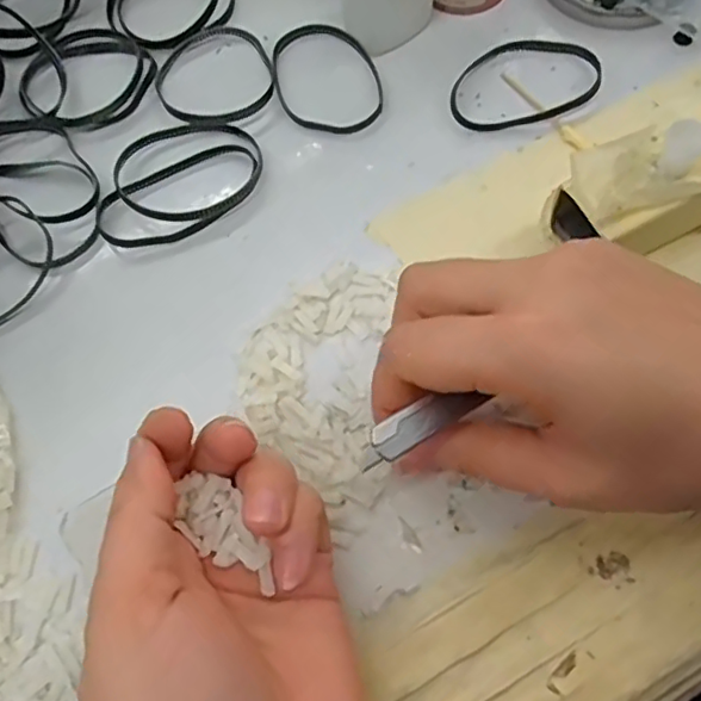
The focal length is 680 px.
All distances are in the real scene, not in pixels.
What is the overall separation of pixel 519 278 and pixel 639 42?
7.82 inches

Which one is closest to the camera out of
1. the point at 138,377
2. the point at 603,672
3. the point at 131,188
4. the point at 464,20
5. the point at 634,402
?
the point at 634,402

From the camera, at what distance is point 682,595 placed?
0.221 meters

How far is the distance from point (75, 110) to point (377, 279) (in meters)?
0.171

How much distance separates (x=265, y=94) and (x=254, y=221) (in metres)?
0.068

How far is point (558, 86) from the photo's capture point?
0.311 m

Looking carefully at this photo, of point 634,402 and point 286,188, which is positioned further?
point 286,188

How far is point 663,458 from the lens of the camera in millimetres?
175

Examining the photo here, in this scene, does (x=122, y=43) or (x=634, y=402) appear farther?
(x=122, y=43)

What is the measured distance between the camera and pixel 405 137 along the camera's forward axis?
306 millimetres

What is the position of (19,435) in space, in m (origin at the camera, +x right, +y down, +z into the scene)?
(-0.124, 0.032, 0.255)

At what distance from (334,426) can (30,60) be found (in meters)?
0.245

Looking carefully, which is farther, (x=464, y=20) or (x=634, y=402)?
(x=464, y=20)

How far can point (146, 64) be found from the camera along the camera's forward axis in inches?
12.94

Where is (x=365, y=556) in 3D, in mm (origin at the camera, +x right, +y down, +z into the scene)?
(5, 71, 233)

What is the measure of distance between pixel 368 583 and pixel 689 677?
0.104 m

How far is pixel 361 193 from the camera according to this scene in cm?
29.5

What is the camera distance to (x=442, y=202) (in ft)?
0.957

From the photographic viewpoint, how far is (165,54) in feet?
1.086

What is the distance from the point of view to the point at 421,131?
0.307m

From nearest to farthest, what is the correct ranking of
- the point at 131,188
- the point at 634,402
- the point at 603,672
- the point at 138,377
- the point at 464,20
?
the point at 634,402 < the point at 603,672 < the point at 138,377 < the point at 131,188 < the point at 464,20

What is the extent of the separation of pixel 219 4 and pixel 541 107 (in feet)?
0.553

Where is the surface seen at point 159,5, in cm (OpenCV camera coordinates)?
(-9.7, -17.5, 34.4)
